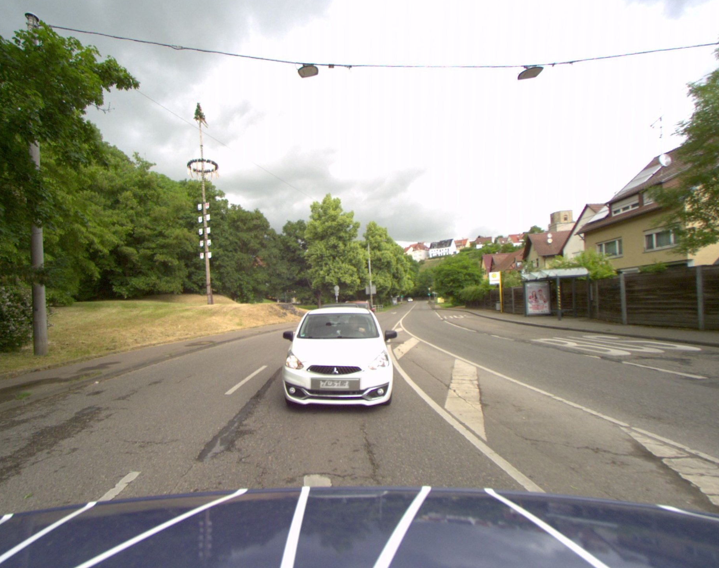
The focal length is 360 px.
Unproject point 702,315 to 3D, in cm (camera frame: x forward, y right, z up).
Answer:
(1306, 1062, -107)

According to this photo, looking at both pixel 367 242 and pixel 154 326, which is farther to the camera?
pixel 367 242

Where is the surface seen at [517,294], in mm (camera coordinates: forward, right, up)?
(28285, 11184, -862)

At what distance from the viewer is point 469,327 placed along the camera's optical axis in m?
21.4

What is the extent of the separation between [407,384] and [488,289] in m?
32.8

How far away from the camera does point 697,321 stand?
1323cm

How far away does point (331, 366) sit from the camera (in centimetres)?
486

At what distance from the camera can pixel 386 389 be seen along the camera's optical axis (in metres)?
4.88

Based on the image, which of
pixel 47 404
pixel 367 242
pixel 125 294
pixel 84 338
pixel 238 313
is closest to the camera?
pixel 47 404

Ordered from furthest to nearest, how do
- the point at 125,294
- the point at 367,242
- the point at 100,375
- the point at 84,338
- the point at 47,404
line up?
the point at 367,242 → the point at 125,294 → the point at 84,338 → the point at 100,375 → the point at 47,404

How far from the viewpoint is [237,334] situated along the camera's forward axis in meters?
18.0

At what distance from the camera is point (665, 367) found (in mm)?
8898

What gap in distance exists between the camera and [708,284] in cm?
1296

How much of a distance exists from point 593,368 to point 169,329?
1667cm

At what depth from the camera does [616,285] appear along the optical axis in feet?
55.7

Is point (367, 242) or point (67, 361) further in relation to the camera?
point (367, 242)

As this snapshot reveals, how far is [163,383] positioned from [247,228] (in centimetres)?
5463

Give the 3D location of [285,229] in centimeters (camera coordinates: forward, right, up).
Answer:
(6604, -1434, 1011)

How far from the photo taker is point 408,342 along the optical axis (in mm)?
14379

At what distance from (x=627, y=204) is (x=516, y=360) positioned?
86.8ft

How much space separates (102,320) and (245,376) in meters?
14.3

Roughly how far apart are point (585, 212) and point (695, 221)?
113 ft

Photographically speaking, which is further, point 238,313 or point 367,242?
point 367,242
